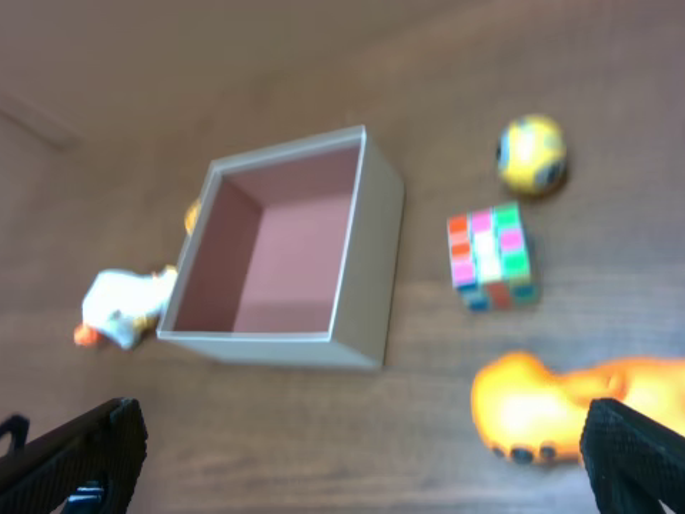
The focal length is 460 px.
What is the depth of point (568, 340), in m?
0.343
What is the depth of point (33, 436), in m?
0.597
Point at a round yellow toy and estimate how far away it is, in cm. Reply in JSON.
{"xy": [530, 144], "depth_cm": 36.7}
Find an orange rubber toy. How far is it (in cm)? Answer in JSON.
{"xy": [530, 401], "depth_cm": 28.2}
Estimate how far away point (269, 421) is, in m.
0.436
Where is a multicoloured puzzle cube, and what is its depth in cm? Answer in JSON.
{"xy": [485, 234], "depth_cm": 35.0}
